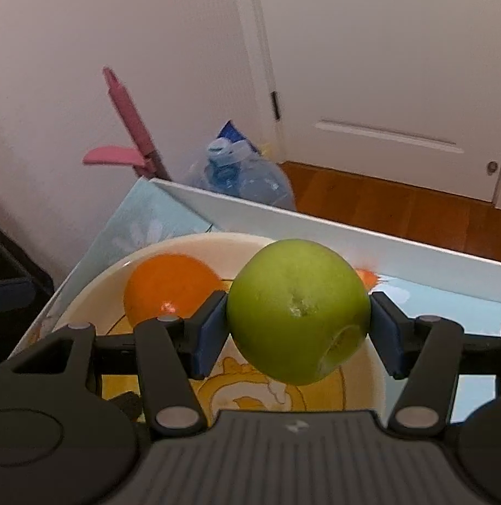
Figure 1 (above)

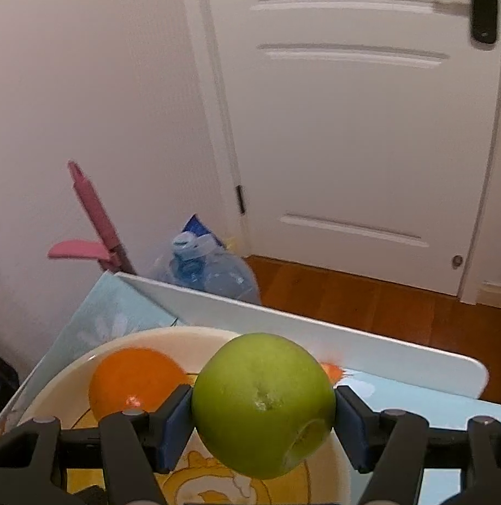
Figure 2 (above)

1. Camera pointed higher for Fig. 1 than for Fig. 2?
no
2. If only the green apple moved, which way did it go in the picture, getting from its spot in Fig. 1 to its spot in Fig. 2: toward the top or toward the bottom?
toward the bottom
